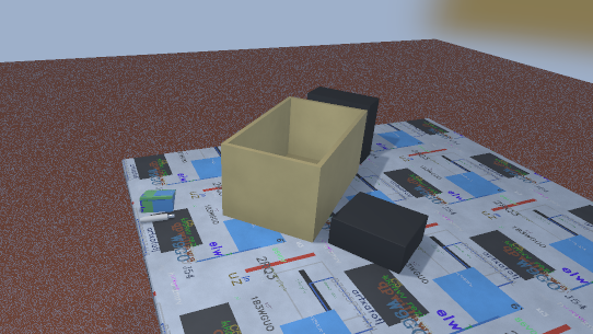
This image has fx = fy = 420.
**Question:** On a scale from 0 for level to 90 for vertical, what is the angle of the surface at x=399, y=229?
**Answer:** 0 deg

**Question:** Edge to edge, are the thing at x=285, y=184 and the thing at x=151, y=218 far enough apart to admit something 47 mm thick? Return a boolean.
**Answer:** true

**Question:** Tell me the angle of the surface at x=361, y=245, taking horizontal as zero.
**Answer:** 90 deg

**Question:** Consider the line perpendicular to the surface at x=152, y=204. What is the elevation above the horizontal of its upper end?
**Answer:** 0 deg

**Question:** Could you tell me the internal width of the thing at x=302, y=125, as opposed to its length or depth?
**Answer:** 139 mm

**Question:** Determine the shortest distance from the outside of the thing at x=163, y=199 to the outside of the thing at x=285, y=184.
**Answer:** 80 mm

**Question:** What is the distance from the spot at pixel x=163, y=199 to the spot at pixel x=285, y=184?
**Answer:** 204 mm

